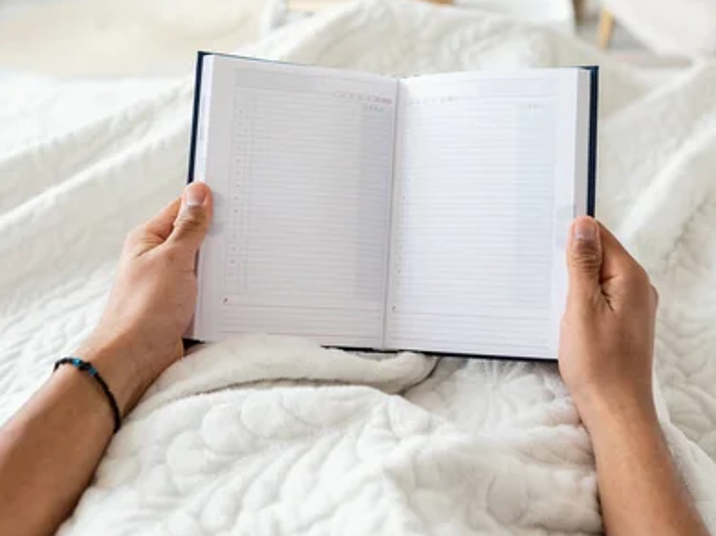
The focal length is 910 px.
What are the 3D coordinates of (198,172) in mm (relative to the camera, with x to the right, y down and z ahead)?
(-151, -90, 865)

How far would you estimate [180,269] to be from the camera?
825 mm

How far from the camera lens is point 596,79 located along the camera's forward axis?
843 millimetres

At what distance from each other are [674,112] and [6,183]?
80cm

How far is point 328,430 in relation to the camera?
2.21ft

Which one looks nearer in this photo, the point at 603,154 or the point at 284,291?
the point at 284,291

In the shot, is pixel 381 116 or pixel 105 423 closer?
pixel 105 423

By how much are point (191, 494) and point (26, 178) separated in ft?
1.89

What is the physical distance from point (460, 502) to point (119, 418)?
0.27 m

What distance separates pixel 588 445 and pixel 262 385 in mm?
266

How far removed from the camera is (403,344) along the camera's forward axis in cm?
85

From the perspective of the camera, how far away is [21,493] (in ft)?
2.08

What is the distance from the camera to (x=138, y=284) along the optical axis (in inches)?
31.9

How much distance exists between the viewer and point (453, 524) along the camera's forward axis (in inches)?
23.1

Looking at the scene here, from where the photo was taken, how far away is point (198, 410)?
0.68 m

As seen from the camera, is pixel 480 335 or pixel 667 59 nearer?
pixel 480 335

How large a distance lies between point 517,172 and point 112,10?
3052 millimetres

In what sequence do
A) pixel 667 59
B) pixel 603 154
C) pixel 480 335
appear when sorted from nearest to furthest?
pixel 480 335 < pixel 603 154 < pixel 667 59

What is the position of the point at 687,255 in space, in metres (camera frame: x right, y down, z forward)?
(0.36, -0.01, 0.98)

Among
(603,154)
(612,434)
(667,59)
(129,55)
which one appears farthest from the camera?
(129,55)

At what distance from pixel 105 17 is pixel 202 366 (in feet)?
9.93

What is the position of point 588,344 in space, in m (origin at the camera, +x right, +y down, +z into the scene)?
(0.19, 0.06, 0.75)

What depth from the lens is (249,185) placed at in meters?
0.87
